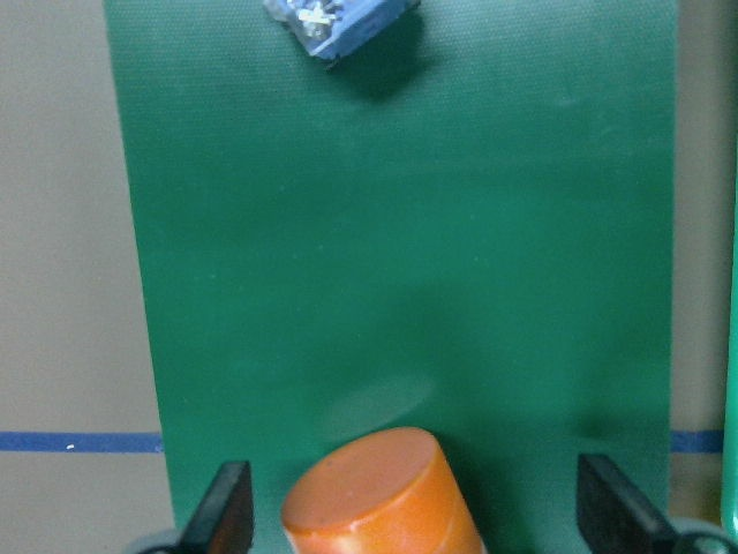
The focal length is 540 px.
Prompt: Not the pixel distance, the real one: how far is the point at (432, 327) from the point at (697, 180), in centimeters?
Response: ~12.2 cm

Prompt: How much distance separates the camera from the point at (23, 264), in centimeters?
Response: ~23.6 cm

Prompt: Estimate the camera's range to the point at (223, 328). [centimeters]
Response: ~15.8 cm

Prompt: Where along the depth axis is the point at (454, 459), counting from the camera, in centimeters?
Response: ~15.9 cm

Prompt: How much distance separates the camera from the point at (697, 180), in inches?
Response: ~7.7 in

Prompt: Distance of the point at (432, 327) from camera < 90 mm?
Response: no

